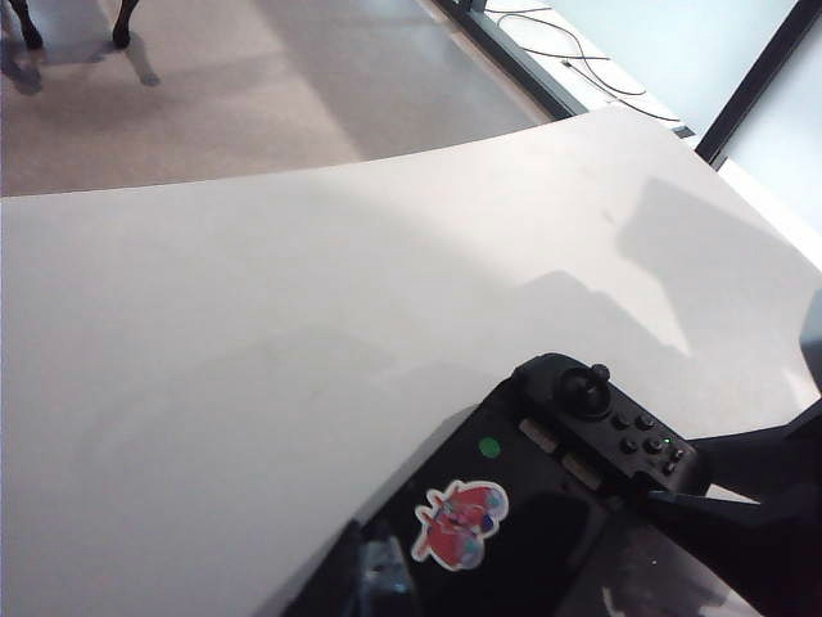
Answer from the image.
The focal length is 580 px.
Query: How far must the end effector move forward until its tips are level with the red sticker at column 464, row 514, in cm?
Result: 11.7cm
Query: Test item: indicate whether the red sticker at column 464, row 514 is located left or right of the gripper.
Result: Right
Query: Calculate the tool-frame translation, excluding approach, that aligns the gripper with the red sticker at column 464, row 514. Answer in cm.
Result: 2.7cm right / 12.4cm down
